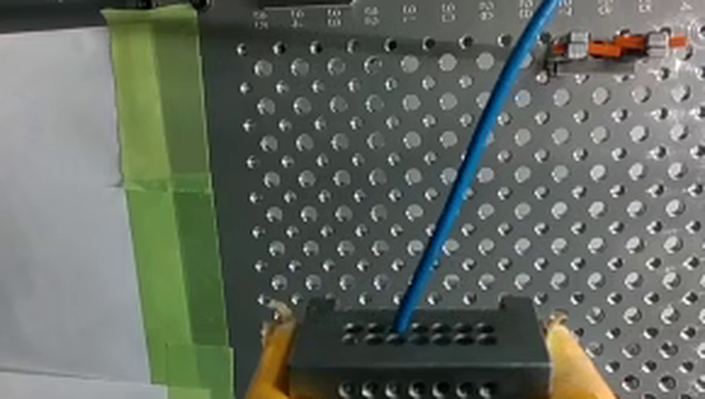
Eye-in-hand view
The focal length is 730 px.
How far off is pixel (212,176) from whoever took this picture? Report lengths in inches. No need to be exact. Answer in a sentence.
The distance between the camera and pixel (212,176) comes out to 17 inches.
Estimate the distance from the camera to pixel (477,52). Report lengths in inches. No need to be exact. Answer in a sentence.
As far as I can tell, pixel (477,52) is 15 inches from the camera.
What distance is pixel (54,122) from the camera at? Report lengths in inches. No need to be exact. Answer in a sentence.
Measured from the camera, pixel (54,122) is 17 inches away.
